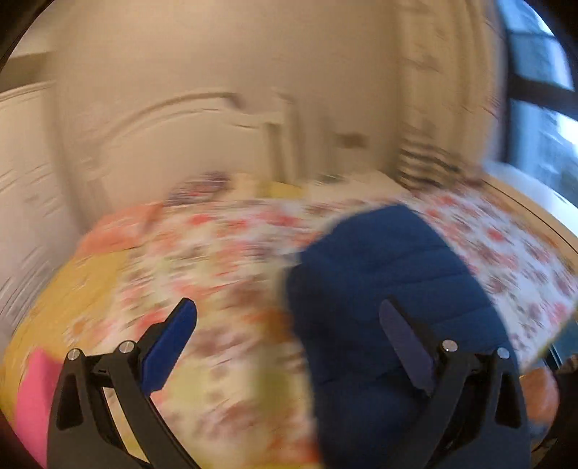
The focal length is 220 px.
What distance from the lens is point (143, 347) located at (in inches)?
2.55

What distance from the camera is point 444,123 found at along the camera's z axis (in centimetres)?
76.1

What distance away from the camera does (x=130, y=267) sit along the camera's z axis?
417 mm

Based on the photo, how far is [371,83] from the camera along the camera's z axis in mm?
1013

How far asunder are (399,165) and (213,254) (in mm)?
1339

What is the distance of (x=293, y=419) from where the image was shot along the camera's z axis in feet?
0.648

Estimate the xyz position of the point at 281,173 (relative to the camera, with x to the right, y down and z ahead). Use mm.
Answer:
(-37, -373, 1264)

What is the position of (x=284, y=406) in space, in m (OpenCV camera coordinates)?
(-0.005, 0.204, 0.213)

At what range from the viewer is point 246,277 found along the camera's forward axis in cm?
36.8

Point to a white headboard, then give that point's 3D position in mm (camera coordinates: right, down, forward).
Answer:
(203, 138), at (-487, -567, 1123)

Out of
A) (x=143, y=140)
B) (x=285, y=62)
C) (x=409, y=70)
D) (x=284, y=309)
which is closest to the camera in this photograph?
(x=284, y=309)

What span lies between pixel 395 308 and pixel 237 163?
1266 millimetres

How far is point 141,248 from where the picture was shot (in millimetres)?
483

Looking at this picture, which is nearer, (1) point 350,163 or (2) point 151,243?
(2) point 151,243

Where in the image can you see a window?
(542,107)

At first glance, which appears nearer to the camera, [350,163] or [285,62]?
[285,62]

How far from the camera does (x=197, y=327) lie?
0.282 metres

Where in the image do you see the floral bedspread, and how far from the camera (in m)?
(224,260), 0.398 m

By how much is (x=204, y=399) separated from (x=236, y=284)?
19.1 cm

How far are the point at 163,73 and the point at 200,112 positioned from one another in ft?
1.324

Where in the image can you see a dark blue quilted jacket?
[389, 288]
